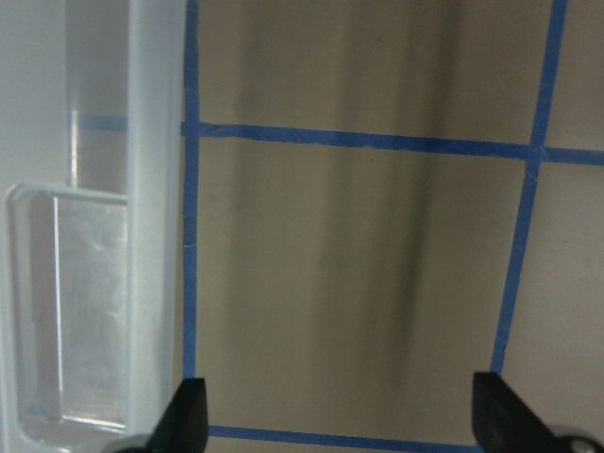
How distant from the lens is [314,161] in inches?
12.07

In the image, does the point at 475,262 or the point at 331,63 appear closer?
the point at 331,63

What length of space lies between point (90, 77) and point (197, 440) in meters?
0.260

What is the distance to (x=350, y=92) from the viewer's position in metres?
0.296

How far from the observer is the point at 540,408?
0.344 meters

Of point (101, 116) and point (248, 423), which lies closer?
point (101, 116)

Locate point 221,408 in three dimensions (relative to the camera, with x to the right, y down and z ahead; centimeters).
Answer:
(-6.6, 14.5, 35.1)

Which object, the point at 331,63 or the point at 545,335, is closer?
the point at 331,63

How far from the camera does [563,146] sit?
300 millimetres

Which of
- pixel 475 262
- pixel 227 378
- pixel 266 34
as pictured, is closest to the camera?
pixel 266 34

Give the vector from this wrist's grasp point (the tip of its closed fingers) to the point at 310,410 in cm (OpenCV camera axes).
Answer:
(-0.6, 8.9, 19.0)

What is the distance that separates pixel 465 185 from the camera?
30.8cm

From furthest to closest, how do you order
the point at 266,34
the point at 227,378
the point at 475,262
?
the point at 227,378, the point at 475,262, the point at 266,34

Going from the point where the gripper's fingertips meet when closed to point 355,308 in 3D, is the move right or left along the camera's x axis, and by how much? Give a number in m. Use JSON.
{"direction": "right", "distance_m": 0.027}

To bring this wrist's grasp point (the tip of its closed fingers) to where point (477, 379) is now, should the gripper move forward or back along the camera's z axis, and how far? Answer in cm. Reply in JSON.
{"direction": "back", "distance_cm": 1.8}

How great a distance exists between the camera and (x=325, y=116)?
0.983 feet

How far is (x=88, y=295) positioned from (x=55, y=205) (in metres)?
0.072

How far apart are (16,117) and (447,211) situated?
31.0 centimetres

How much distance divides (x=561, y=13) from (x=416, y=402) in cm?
29.4

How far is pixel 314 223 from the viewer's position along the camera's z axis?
12.44 inches

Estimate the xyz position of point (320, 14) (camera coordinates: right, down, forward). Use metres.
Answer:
(0.011, -0.138, 0.285)

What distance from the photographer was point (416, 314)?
330 millimetres

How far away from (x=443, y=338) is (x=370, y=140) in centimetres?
15.9

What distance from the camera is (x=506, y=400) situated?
0.124 metres

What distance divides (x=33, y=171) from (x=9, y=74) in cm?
6.7

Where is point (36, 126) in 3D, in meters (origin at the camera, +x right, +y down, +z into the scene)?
(-0.187, -0.070, 0.306)

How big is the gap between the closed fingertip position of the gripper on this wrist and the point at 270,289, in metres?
0.172
